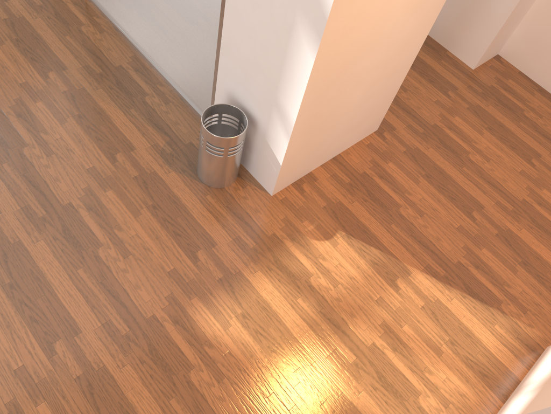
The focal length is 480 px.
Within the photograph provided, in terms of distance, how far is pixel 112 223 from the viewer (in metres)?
2.57

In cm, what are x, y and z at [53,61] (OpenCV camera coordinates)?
(-146, -95, 314)

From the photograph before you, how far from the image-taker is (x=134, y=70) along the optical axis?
3230 millimetres

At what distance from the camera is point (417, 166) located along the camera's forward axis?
323 centimetres

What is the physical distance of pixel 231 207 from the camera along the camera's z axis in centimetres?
278

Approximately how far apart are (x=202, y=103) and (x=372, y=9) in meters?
1.31

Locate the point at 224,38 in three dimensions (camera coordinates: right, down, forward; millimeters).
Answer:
(-264, -866, 2449)

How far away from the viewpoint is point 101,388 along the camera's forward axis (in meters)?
2.13

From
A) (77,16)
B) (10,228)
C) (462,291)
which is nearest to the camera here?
(10,228)

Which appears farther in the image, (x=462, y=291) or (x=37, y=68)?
(x=37, y=68)

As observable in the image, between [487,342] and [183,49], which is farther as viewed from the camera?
[183,49]

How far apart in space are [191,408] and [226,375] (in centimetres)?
21

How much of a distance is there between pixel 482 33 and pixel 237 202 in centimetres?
247

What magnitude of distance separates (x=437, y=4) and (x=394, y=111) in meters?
1.07

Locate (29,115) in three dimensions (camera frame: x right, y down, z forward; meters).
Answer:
(-1.47, -0.55, 2.86)

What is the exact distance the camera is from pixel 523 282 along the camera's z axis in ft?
9.41

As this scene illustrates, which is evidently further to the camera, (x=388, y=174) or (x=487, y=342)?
(x=388, y=174)

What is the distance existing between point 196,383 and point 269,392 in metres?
0.34

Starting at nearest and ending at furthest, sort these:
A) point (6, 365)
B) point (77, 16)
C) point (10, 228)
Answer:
point (6, 365) < point (10, 228) < point (77, 16)

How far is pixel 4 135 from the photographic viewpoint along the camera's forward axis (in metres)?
2.76

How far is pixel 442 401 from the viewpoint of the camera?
2379 millimetres

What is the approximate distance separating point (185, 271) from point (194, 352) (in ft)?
1.41

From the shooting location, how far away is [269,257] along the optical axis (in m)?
2.64
